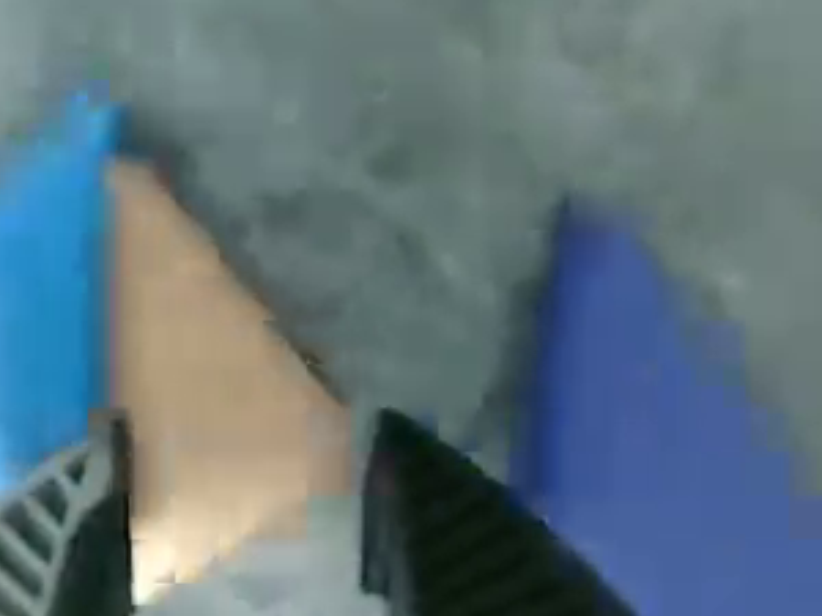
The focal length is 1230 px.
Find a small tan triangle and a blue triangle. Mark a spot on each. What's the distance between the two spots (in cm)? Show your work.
Small tan triangle: pixel (242, 436), depth ~ 11.5 cm
Blue triangle: pixel (650, 458), depth ~ 12.1 cm
Gap in the image plane ~ 4.0 cm
Depth gap = 12.1 - 11.5 = 0.6 cm
Total distance = sqrt(gap in the image plane**2 + depth gap**2) = sqrt(4.0**2 + 0.6**2) = 4.0 cm
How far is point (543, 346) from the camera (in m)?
0.119
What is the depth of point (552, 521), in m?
0.122
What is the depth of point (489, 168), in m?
0.115
